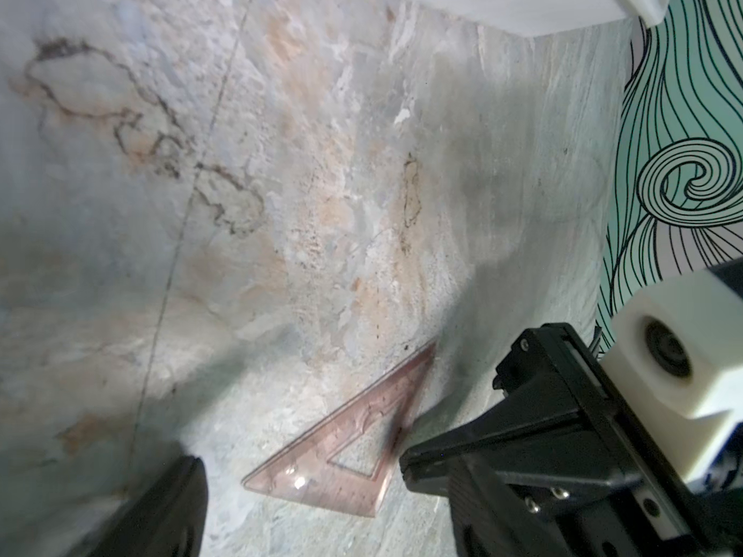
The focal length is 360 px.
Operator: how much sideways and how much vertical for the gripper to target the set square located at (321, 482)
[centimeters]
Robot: left: 0.2cm, then down: 4.2cm
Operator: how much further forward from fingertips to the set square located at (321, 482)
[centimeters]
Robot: 2.6cm
